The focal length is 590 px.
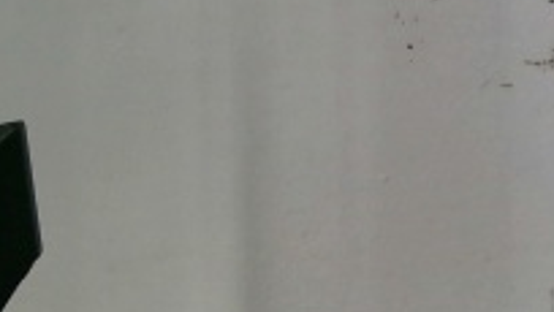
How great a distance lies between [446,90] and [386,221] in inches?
2.19

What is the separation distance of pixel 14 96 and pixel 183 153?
67mm

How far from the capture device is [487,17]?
0.228 metres

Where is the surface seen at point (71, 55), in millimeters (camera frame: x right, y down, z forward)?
(-77, -38, 218)

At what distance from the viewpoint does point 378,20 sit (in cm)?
22.5

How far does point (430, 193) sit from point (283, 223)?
58 mm

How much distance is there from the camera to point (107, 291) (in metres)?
0.229

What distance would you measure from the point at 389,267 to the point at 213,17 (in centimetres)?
11.8

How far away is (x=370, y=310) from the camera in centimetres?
23.7

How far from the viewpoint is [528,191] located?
0.236 m

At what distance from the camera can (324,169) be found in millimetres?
230

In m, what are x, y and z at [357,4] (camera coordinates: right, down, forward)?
(0.031, -0.059, 0.224)

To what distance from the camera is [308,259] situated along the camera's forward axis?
0.233 metres

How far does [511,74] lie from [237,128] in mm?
109

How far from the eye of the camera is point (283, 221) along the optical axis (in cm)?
23.1

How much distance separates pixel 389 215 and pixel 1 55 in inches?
6.30

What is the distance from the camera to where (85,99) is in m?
0.220

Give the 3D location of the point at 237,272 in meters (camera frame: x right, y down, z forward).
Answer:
(-0.015, 0.045, 0.231)
